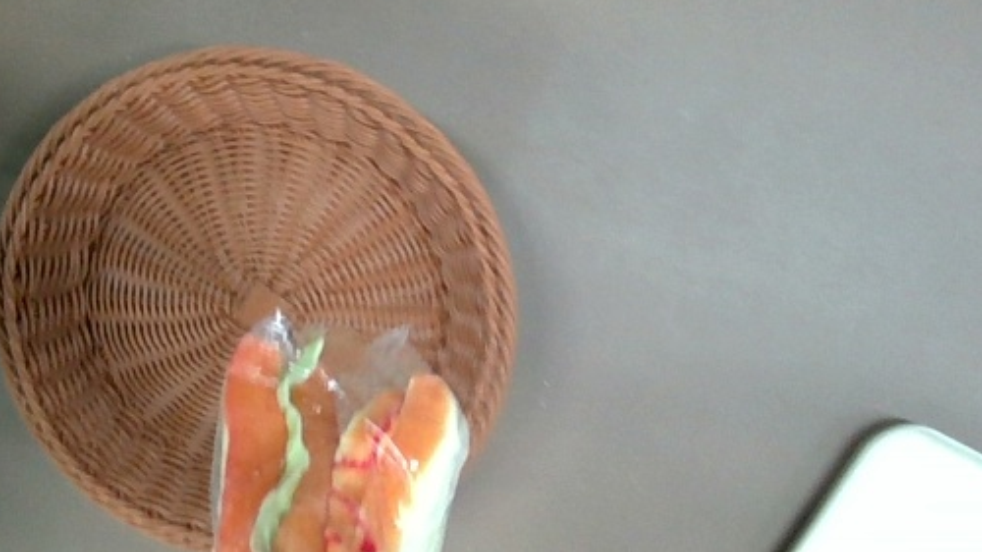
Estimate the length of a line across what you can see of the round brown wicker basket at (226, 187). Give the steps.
Real size ≈ 28.7 cm
Edge pixels: (4, 371), (483, 194)
Size in pixels = sqrt((483 - 4)^2 + (371 - 194)^2) = 511 px
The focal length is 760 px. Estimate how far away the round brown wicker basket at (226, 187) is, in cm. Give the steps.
Depth = focal length * real size / size in pixels = 760 * 28.7 / 511 = 42.7 cm
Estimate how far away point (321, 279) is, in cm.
45.5
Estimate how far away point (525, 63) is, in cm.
43.9
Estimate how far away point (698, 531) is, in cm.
51.5
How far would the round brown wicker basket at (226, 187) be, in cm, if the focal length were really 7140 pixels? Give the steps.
Depth = focal length * real size / size in pixels = 7140 * 28.7 / 511 = 401.0 cm
